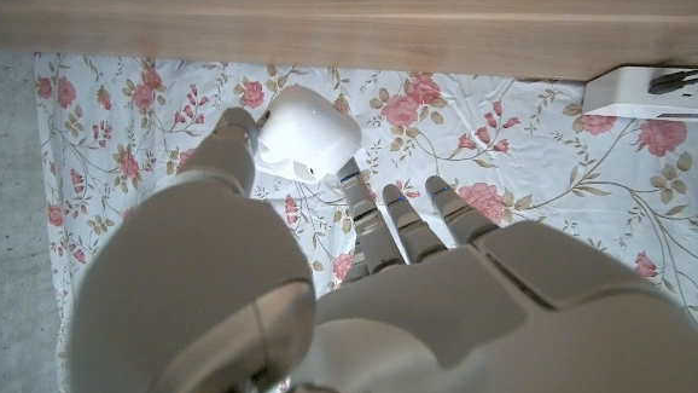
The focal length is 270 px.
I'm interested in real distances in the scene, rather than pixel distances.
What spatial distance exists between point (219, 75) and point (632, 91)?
2.181ft

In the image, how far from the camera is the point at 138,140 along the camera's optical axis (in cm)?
64.0

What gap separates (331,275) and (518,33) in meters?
0.446

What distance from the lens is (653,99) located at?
329mm

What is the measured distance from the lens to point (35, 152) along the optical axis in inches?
28.68

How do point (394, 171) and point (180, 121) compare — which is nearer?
point (394, 171)

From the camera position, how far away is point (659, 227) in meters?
0.384

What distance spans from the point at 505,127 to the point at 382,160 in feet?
0.660

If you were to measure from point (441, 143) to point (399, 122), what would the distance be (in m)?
0.078

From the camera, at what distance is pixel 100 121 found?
657 mm

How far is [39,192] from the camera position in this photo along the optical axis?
0.746 m

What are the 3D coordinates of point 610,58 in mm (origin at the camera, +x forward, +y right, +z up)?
(325, 320, 155)

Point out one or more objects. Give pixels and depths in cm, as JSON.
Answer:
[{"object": "case", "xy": [309, 137], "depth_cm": 12.5}, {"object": "power strip", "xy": [667, 92], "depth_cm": 31.5}]

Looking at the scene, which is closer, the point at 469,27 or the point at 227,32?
the point at 469,27

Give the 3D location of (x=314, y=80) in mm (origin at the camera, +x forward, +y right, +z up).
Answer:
(497, -63, 196)

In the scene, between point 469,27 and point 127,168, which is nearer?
point 469,27

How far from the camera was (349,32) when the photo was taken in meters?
0.342

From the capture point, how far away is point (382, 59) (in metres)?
0.421
